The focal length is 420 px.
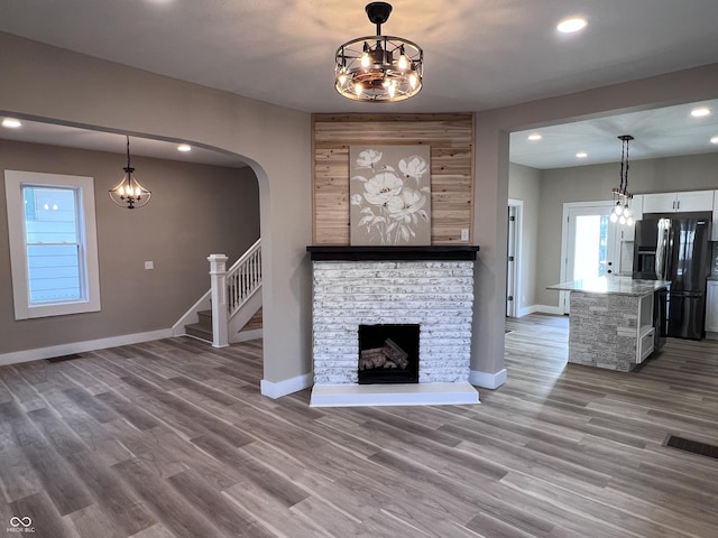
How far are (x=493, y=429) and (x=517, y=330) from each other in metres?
3.79

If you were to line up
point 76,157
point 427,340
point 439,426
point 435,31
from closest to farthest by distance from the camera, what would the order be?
point 435,31
point 439,426
point 427,340
point 76,157

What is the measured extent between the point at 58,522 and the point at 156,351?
3.59m

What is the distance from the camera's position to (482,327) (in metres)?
4.18

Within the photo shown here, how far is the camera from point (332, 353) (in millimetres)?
4016

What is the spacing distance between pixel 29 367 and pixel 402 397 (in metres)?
4.40

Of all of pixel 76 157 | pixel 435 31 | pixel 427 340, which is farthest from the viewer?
pixel 76 157

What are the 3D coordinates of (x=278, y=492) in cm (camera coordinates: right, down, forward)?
(-48, 133, 252)

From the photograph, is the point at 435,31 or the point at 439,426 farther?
the point at 439,426

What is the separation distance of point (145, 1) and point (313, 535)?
9.26 ft

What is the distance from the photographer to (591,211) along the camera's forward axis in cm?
752

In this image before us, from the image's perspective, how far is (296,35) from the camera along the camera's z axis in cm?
248

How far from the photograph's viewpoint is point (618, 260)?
7.15m

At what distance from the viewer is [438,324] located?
4.03m

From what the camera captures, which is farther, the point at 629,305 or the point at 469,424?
the point at 629,305

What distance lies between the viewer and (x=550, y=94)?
11.7ft

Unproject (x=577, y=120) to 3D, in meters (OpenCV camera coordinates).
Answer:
(1.88, -1.28, 3.65)

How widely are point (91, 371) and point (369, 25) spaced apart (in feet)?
15.4

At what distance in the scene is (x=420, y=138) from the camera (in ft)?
13.4

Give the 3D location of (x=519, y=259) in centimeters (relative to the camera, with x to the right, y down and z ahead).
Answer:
(294, -17, 773)

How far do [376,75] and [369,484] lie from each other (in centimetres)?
231

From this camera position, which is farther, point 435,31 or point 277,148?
point 277,148

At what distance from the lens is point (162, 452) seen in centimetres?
300
